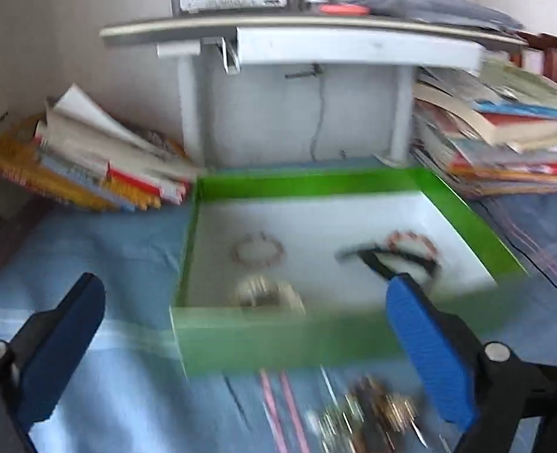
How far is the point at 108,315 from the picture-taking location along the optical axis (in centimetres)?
30.0

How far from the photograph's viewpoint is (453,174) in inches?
19.83

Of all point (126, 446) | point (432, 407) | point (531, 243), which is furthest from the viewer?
point (531, 243)

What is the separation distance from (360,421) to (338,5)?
387 mm

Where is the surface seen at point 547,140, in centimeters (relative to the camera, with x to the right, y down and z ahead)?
(40.5, -10.8, 42.3)

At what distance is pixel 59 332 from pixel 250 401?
0.661 ft

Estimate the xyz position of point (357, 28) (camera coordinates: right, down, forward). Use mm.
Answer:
(70, -162, 268)

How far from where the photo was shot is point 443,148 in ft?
1.646

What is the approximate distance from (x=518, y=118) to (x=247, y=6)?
38.3 centimetres

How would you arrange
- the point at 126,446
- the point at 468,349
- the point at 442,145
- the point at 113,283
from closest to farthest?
the point at 468,349
the point at 126,446
the point at 113,283
the point at 442,145

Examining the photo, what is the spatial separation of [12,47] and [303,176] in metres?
0.494

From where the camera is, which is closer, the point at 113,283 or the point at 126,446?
the point at 126,446

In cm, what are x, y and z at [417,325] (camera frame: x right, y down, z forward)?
(4.0, 2.9, 9.6)

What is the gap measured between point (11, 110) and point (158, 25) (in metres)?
0.387

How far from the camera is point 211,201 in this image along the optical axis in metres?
0.399

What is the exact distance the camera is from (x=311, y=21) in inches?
10.35

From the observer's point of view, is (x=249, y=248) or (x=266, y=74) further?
(x=266, y=74)

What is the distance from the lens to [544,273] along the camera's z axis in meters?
0.346

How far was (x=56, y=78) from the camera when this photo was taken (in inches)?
18.21

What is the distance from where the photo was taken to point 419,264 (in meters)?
0.330

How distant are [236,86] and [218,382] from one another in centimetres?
44.7

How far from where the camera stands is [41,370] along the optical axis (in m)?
0.066

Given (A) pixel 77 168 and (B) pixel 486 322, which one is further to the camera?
(A) pixel 77 168
